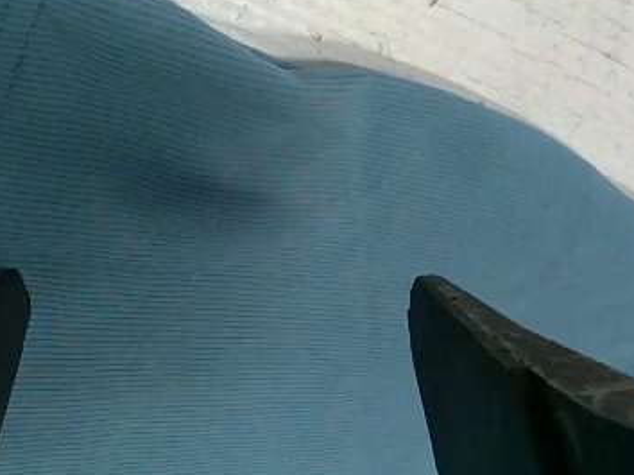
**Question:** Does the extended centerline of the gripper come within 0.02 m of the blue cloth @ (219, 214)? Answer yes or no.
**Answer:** Yes.

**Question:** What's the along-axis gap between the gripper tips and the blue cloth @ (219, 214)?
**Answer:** About 28 mm, forward only.

